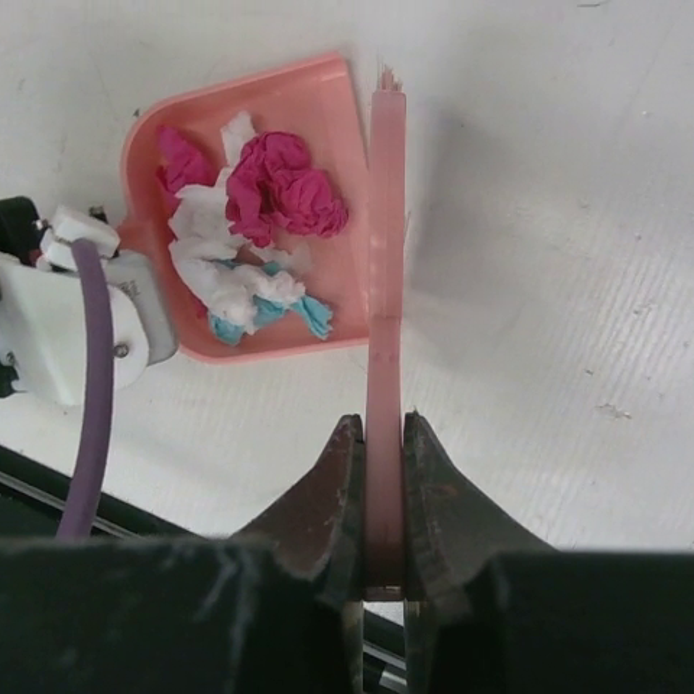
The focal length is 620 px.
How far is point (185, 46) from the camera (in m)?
0.335
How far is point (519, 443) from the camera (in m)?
0.332
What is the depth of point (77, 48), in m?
0.350
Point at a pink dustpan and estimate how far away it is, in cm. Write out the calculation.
Pixel: (295, 97)
Edges: (226, 83), (265, 358)
Apparent size = sqrt((265 - 226)**2 + (358 - 83)**2) = 278 px
True size ~ 14.8 cm
Distance from the camera = focal length * true size / apparent size = 620 * 14.8 / 278 = 33.0 cm
